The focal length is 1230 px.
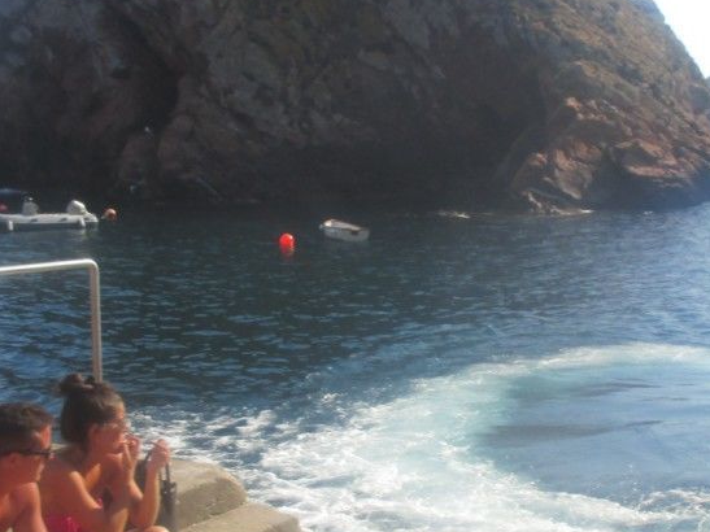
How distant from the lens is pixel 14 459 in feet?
15.4

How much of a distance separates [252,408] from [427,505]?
6.54m

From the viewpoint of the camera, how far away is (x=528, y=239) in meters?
47.6

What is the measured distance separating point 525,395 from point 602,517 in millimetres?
6861

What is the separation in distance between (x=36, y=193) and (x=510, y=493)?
6391 cm

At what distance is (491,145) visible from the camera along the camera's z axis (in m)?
66.7

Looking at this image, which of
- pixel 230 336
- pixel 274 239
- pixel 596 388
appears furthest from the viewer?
pixel 274 239

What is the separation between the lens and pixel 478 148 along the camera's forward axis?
66.7 metres

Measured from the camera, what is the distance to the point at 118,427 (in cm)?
564

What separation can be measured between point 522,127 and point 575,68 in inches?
193

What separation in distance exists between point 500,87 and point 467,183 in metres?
5.55

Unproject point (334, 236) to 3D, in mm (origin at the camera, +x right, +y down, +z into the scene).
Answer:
(-797, -1152, 48759)

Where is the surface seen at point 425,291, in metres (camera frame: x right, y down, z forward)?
(1.95, 0.70, 33.94)

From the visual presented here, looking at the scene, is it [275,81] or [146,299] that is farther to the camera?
[275,81]

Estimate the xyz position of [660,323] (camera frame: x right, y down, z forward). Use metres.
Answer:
(7.14, 1.35, 28.32)

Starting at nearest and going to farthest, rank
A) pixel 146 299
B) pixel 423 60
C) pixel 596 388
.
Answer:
pixel 596 388 → pixel 146 299 → pixel 423 60

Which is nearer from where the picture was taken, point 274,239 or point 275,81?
point 274,239

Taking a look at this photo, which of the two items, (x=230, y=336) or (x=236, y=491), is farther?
(x=230, y=336)

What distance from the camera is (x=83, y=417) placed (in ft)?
18.4

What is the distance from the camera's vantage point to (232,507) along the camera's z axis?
739 centimetres

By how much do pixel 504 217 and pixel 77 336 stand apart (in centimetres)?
3384

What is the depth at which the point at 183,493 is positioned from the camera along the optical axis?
705cm

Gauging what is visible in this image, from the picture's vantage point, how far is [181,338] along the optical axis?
27025mm
